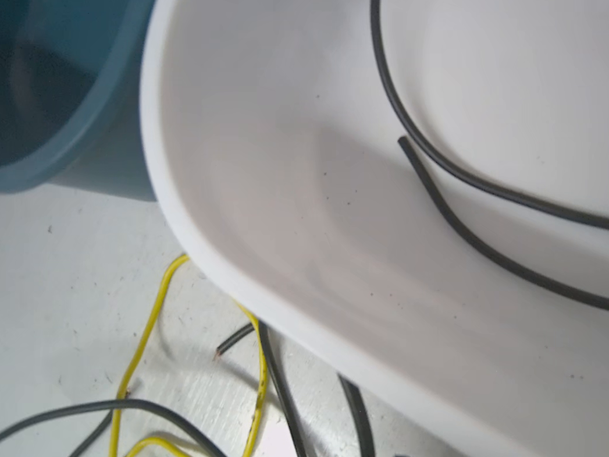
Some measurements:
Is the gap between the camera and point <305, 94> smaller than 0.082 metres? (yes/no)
No
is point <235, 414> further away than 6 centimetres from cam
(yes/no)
Yes
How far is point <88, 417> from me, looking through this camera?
17 centimetres
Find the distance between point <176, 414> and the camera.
15 centimetres
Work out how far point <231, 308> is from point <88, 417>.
9 centimetres
